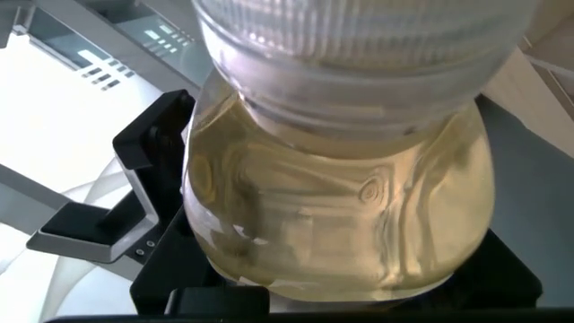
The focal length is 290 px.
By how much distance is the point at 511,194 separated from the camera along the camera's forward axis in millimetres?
1319

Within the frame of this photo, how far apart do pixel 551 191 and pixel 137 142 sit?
1.561 metres

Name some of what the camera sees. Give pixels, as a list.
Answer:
- bottle [341,206]

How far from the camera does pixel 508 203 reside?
1306 millimetres

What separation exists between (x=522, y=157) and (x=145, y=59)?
1.807m

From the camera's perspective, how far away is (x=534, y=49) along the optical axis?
0.693 metres

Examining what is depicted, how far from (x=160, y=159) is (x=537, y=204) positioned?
5.019 feet

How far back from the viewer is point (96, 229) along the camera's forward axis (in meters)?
0.245

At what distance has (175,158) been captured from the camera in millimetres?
204

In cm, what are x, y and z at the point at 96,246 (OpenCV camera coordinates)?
(-15.6, 7.0, 23.8)

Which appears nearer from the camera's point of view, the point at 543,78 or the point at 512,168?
the point at 543,78

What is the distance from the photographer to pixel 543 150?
1.307 m

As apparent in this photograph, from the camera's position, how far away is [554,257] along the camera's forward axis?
3.447 ft

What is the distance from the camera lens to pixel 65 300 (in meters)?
0.807

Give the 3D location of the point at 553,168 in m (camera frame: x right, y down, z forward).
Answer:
(1.145, 0.030, 1.236)

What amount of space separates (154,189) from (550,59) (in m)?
0.873
